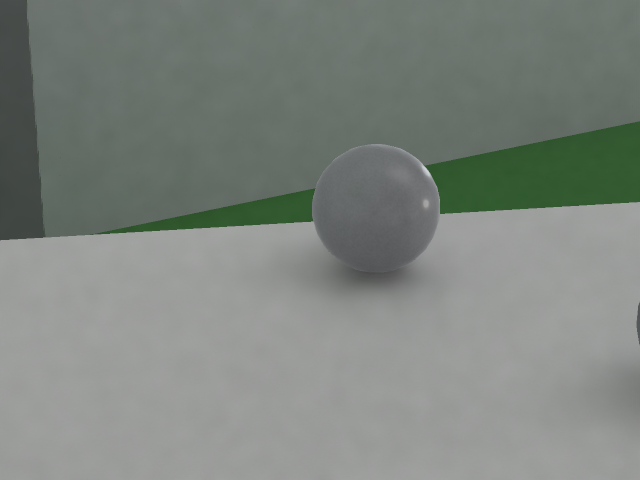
range to the ball at pixel (376,208): 0.5 meters
d(the ball at pixel (376,208), the spot at (195,158)): 3.8 meters
the spot at (296,208) z-depth: 4.4 meters
the spot at (67,233) depth from viewpoint: 4.2 meters
the spot at (195,158) vs the spot at (574,285) closest: the spot at (574,285)
estimated depth of the spot at (2,209): 3.4 meters
